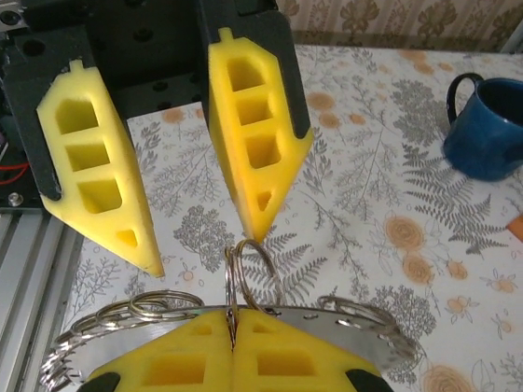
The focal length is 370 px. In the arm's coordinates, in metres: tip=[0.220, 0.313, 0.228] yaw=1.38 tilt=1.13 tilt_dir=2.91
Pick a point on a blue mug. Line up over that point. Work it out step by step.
Blue mug: pixel (488, 128)
Spot straight below the gripper: below the image
Error right in the image ≈ 0.285 m
Error up in the image ≈ 0.252 m
Image right, in the arm's axes = (cos(yaw), sin(yaw)) = (cos(1.38), sin(1.38)) = (0.190, 0.982)
Image up, in the arm's axes = (-sin(yaw), cos(yaw)) = (-0.982, 0.190)
Move = error right * image right + error up * image up = 0.285 * (0.190, 0.982) + 0.252 * (-0.982, 0.190) = (-0.193, 0.328) m
Target = tip + move = (0.220, 0.313) + (-0.193, 0.328) = (0.027, 0.641) m
Length of the move = sqrt((-0.193)^2 + 0.328^2) = 0.381 m
Lined up before the move (within 0.02 m)? 0.381 >= 0.02, so no
